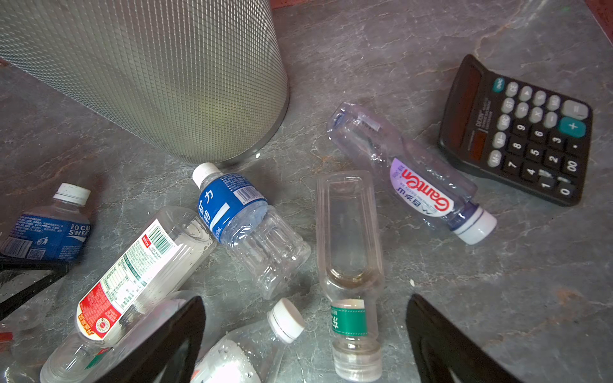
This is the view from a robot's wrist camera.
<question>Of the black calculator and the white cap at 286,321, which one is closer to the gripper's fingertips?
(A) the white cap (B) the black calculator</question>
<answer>(A) the white cap</answer>
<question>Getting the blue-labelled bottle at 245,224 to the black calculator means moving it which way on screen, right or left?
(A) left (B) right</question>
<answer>(B) right</answer>
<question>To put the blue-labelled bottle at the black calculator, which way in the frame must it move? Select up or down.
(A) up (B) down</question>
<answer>(A) up</answer>
